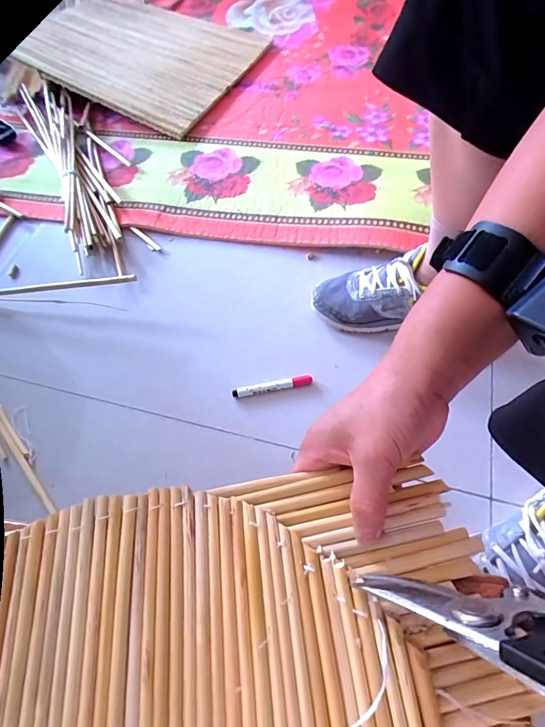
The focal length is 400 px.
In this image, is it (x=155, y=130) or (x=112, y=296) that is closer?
(x=112, y=296)

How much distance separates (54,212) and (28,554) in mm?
690

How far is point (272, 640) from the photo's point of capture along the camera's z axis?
0.209m

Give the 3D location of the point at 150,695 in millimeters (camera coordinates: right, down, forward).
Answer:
(-60, 164, 199)

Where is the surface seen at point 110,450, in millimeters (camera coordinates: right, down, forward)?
(-211, 113, 523)

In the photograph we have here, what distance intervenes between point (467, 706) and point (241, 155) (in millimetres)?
841

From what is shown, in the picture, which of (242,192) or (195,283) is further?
(242,192)

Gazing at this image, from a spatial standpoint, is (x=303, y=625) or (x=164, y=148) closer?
(x=303, y=625)

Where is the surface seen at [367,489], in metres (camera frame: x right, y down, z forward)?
(0.054, 0.071, 0.228)

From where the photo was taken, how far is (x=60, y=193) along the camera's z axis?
76.1cm

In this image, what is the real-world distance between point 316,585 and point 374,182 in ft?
2.297

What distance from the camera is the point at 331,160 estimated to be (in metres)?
0.783

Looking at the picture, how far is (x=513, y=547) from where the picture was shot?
390mm

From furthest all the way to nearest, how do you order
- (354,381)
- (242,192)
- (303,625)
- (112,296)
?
1. (242,192)
2. (112,296)
3. (354,381)
4. (303,625)

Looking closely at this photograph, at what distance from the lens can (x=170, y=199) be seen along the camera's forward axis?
731mm

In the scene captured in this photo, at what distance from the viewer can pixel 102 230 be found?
680 mm

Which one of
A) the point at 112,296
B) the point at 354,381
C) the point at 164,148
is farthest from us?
the point at 164,148

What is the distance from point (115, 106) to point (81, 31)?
0.757 feet

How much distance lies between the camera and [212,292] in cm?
64.6

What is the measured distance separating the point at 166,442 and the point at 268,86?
815 millimetres

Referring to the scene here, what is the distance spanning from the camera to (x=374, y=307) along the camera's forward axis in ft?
1.835

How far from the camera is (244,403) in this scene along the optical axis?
0.553m

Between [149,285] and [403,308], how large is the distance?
0.399m
